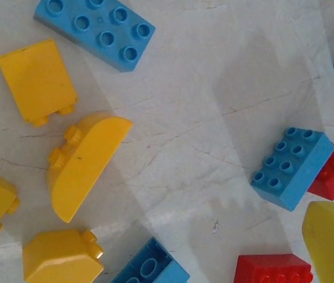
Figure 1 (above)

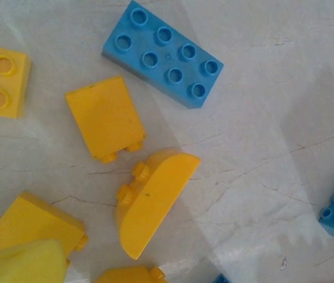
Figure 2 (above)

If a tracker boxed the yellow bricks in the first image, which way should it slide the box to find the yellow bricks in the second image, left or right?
right
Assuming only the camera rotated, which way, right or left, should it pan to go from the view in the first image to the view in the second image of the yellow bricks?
left
